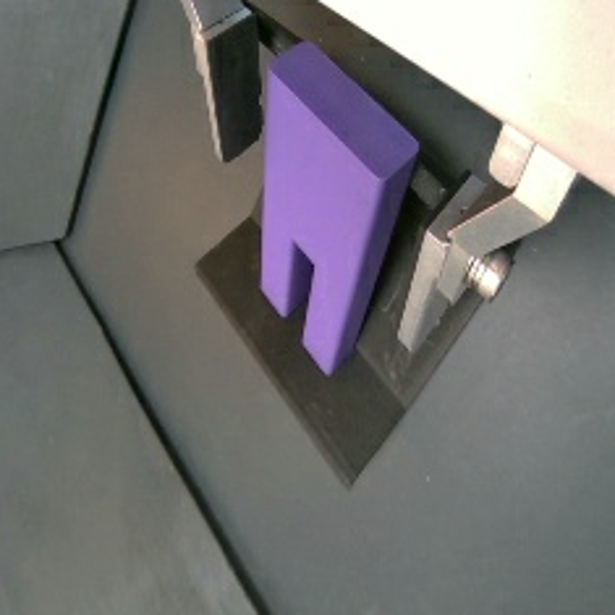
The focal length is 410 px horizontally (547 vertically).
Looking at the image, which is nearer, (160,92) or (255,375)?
(255,375)

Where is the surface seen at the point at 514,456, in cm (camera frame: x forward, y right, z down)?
(18.4, 9.2, 5.0)

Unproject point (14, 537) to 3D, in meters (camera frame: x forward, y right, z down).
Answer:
(0.274, -0.200, 0.118)

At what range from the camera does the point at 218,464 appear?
281mm

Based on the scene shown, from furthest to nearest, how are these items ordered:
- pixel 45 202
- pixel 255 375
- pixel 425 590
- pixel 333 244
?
pixel 45 202 → pixel 255 375 → pixel 425 590 → pixel 333 244

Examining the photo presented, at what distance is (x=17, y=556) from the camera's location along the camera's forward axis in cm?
27.0

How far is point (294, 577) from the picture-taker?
0.255 m

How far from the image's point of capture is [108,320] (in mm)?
333

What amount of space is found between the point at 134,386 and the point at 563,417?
28.6cm

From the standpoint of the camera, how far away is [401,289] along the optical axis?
0.197 m

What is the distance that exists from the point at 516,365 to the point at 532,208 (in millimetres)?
105

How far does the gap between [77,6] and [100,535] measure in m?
0.273

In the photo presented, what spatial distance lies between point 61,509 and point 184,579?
9.6 centimetres

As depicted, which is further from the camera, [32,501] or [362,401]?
[32,501]

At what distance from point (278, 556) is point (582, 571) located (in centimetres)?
16.3

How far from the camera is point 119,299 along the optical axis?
32.2cm

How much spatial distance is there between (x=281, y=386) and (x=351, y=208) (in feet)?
0.298

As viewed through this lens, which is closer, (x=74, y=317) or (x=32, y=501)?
(x=32, y=501)

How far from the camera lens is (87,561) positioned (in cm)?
26.9

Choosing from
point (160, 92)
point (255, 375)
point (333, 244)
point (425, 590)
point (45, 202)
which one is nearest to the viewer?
point (333, 244)

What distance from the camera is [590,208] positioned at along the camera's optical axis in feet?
0.528

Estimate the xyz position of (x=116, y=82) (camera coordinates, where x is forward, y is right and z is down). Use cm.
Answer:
(30.0, -14.4, -12.7)

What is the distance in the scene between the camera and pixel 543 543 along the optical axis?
0.594 ft
